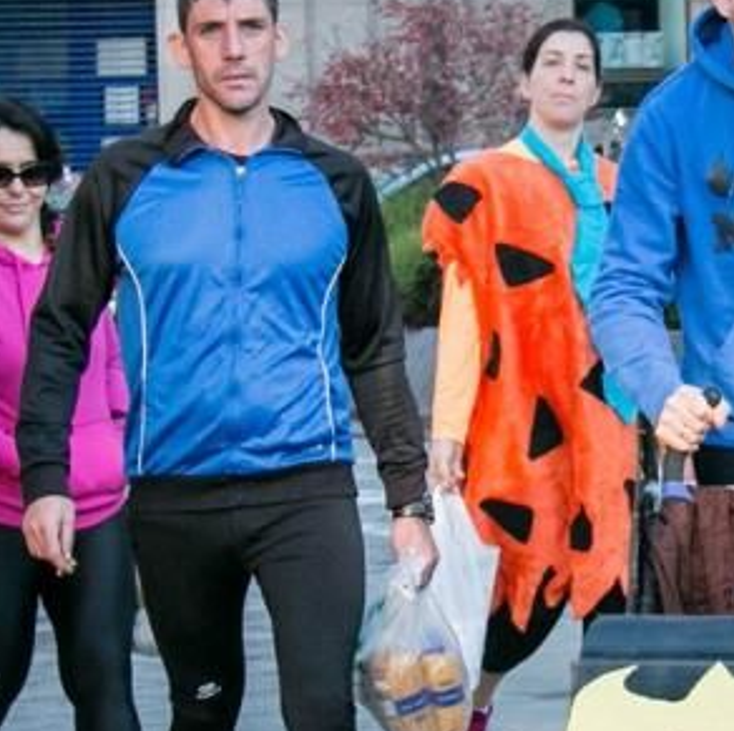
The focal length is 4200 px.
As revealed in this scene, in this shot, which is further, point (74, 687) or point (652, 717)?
point (74, 687)

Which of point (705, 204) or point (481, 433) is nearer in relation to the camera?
point (705, 204)

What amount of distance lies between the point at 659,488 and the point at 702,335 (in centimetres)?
37

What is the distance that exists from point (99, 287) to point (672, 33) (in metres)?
30.9

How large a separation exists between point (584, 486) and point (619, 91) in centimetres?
2792

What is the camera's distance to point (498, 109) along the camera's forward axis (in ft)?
104

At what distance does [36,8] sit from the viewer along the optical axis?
1407 inches

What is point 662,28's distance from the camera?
38130 millimetres

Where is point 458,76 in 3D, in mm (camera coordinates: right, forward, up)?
(688, 31578, 2165)

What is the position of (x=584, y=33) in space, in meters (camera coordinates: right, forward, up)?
(0.51, 9.95, 0.78)

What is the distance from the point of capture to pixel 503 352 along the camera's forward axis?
992 centimetres

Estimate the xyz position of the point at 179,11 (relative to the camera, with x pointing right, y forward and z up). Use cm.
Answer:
(-34, 776, 65)

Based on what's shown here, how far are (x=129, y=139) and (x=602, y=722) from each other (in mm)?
2091

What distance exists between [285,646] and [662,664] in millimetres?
1561

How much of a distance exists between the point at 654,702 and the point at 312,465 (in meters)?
1.63

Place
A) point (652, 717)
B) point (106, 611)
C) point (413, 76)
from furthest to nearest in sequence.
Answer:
point (413, 76), point (106, 611), point (652, 717)

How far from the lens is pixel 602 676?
6.01 meters

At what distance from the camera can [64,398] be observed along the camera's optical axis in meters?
7.69

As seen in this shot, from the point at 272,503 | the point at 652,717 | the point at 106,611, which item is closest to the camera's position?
the point at 652,717

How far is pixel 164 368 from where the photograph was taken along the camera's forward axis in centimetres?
744

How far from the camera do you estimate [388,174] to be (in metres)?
28.7

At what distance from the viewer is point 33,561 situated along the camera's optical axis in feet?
29.4
